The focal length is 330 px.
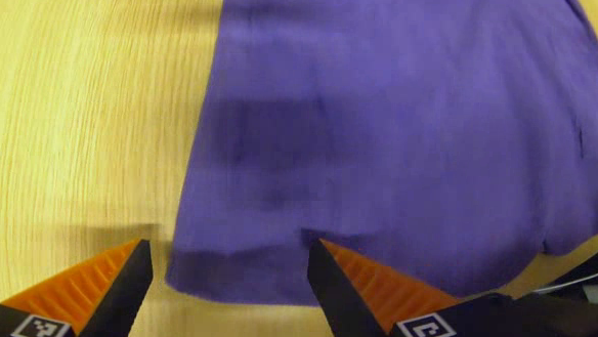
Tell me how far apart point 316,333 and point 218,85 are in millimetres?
187

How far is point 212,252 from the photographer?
0.572ft

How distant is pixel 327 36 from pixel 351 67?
30mm

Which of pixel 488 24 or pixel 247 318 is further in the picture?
pixel 488 24

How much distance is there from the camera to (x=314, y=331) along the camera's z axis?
0.598 feet

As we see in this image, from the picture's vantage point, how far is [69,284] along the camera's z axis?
93mm

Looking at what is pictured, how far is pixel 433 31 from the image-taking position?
0.22 meters

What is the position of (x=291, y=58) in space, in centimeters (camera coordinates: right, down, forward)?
(-0.3, -7.8, 19.8)

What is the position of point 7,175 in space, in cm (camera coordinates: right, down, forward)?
(-19.4, 1.6, 15.9)

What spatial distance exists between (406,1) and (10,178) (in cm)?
33.2

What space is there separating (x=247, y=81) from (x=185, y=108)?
0.04m

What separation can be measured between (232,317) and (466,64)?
0.25m

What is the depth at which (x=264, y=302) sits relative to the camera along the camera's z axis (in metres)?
0.18

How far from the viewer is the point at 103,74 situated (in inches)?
7.17

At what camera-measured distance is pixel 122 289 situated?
105 millimetres

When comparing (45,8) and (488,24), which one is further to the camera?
(488,24)

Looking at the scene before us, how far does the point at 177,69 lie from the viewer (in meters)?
0.19

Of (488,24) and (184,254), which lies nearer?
(184,254)

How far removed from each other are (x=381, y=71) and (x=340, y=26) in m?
0.05

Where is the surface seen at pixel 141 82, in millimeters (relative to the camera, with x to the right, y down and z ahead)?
(-100, -62, 186)

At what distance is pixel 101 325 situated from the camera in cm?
7.8
